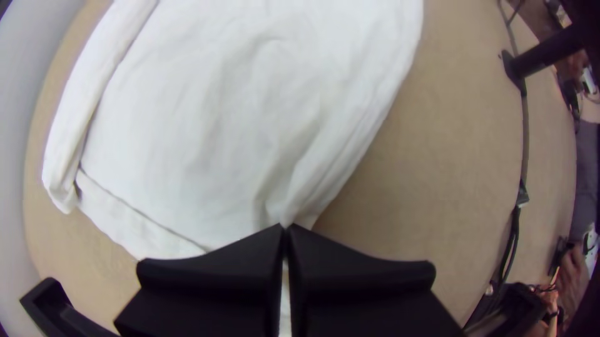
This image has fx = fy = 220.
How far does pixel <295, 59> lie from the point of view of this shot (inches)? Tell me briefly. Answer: About 6 in.
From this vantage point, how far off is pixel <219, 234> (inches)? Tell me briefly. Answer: Maybe 5 in.
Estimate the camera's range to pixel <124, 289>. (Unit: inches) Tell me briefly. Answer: Around 5 in.
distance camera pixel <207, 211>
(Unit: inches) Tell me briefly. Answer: Roughly 6 in from the viewpoint.
